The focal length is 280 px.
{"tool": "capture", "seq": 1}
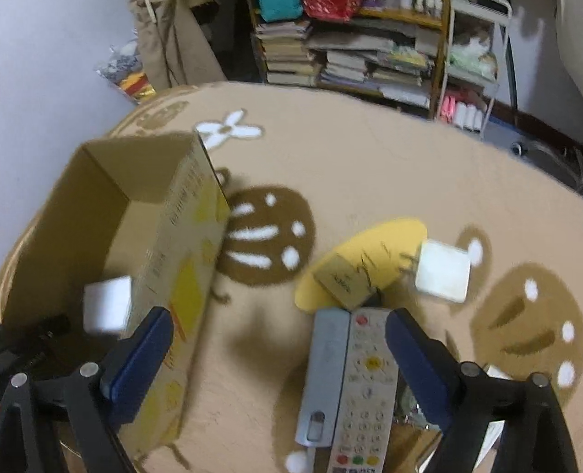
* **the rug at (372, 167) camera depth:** 0.305 m
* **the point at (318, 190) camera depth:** 0.294 m
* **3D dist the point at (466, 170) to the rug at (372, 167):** 0.123 m
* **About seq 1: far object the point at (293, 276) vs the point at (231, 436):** the point at (293, 276)
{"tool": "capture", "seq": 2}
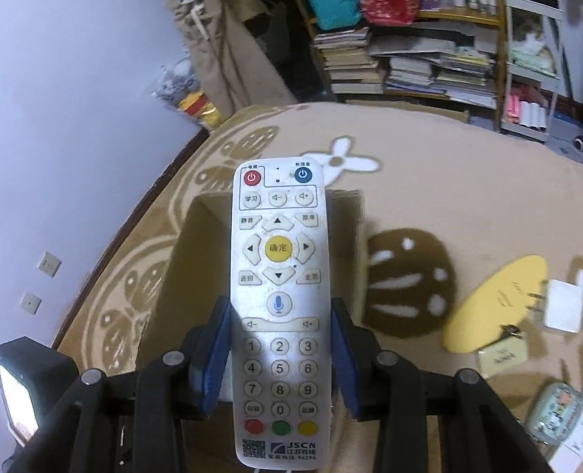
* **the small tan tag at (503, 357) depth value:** 0.182 m
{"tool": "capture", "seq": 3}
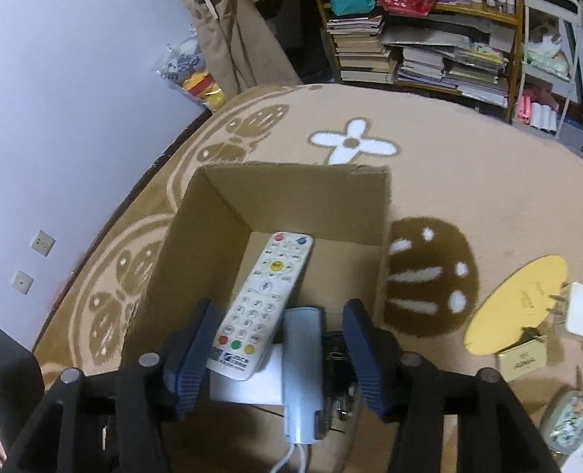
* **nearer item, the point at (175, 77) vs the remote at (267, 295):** the remote at (267, 295)
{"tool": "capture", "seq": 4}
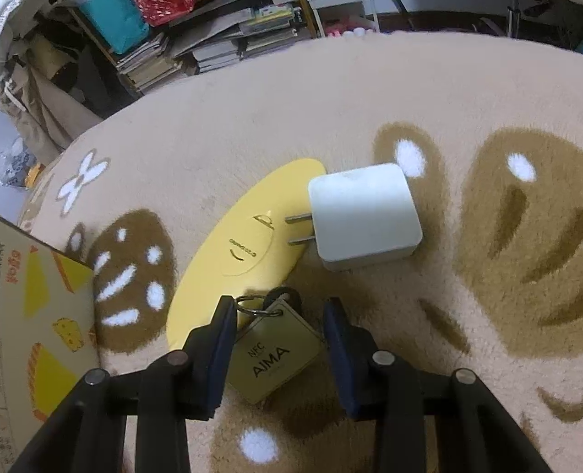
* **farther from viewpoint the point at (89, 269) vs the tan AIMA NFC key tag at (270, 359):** the point at (89, 269)
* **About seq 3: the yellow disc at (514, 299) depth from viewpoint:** 0.184 m
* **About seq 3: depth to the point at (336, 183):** 0.185 m
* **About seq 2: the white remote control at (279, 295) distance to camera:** 0.113 m
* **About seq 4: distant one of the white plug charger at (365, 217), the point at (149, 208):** the point at (149, 208)
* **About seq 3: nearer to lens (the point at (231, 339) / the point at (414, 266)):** the point at (231, 339)
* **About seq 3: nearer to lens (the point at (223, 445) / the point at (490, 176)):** the point at (223, 445)
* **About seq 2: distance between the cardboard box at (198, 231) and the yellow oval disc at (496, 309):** 0.281 m
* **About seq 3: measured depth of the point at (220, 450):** 0.193 m
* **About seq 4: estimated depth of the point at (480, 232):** 0.128 m
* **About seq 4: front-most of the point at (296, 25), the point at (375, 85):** the point at (375, 85)
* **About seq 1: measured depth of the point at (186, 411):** 0.198 m
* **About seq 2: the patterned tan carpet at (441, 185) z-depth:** 0.292 m
